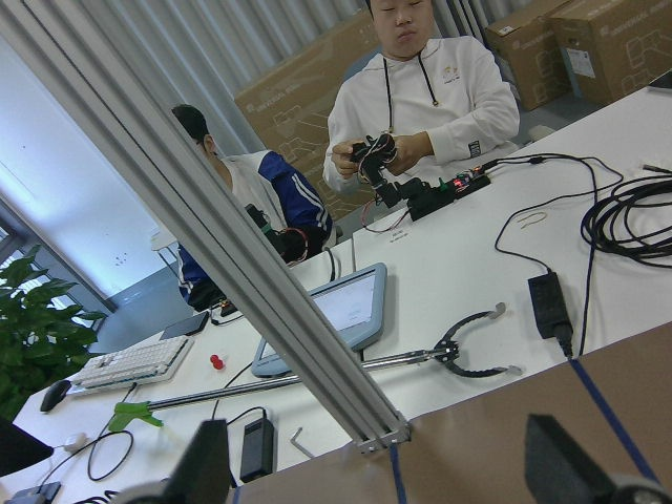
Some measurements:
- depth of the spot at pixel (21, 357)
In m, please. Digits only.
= 2.560
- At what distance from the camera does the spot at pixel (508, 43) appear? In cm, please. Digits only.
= 272.1
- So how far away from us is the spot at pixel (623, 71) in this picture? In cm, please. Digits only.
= 237.0
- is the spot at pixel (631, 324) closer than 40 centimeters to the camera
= No
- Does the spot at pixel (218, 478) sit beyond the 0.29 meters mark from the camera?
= No
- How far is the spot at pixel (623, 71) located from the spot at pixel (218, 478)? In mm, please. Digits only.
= 2813
